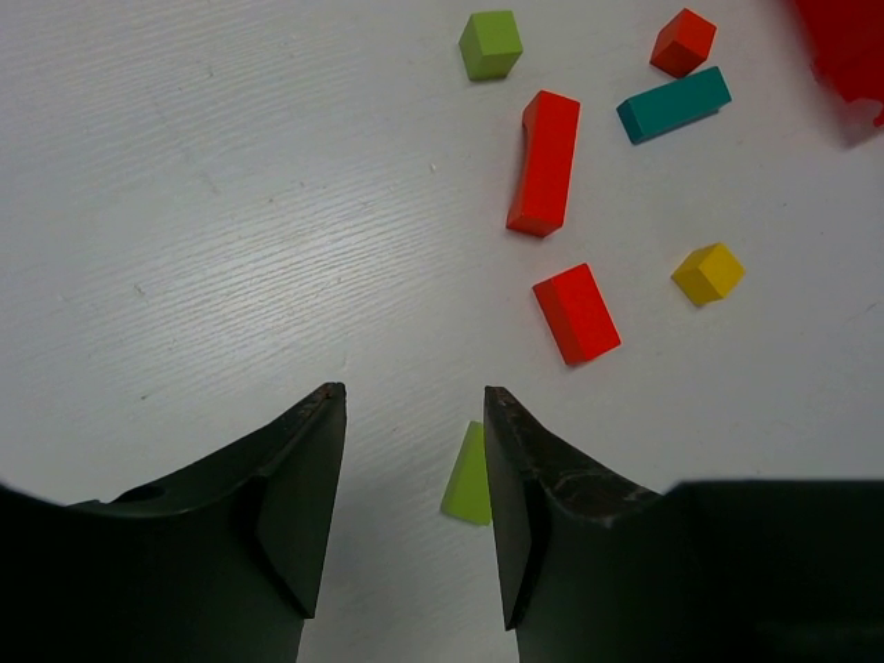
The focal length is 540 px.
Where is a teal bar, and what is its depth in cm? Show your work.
Pixel: (692, 97)
Edges: (666, 84), (682, 124)
Size in the image = sqrt((682 - 666)^2 + (124 - 84)^2) = 43 px
Actual size ≈ 2.7 cm
Distance = focal length * actual size / size in the image = 540 * 2.7 / 43 = 33.9 cm
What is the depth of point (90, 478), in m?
0.252
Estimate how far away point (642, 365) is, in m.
0.328
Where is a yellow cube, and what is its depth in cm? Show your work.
Pixel: (710, 272)
Edges: (691, 253), (725, 294)
Size in the image = sqrt((725 - 691)^2 + (294 - 253)^2) = 53 px
Actual size ≈ 3.3 cm
Distance = focal length * actual size / size in the image = 540 * 3.3 / 53 = 33.6 cm
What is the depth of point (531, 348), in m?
0.311
